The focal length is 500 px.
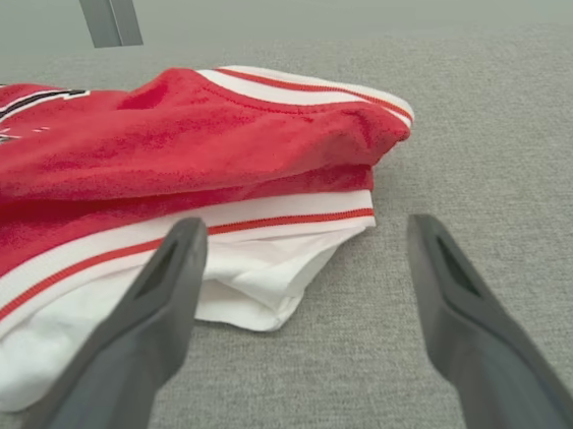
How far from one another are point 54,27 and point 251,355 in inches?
27.18

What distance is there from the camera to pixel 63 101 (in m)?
0.231

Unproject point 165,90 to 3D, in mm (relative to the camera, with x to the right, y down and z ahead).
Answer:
(-55, -56, 225)

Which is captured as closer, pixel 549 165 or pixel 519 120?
pixel 549 165

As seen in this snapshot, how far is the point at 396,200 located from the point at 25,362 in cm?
16.0

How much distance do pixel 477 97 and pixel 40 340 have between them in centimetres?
26.5

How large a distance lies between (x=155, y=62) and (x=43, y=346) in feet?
0.853

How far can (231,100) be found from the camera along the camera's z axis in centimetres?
21.0

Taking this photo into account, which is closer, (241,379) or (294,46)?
(241,379)

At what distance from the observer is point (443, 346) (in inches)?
3.40

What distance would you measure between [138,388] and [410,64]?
1.041 ft

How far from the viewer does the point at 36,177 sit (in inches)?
6.78

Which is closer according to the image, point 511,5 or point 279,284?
point 279,284

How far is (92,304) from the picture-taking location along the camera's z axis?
0.530 ft

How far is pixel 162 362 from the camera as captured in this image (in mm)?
82

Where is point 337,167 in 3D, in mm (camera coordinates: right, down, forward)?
(21, -19, 208)

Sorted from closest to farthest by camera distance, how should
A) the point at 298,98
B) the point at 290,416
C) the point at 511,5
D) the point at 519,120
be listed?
the point at 290,416, the point at 298,98, the point at 519,120, the point at 511,5

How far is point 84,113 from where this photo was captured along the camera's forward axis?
0.219 metres

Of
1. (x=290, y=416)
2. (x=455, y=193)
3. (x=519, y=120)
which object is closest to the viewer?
(x=290, y=416)

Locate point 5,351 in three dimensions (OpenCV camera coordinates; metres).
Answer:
(-0.088, 0.043, 0.157)

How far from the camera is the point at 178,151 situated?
0.622ft

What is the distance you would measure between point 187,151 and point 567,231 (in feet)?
0.535

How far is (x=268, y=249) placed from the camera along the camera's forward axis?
18.5 cm
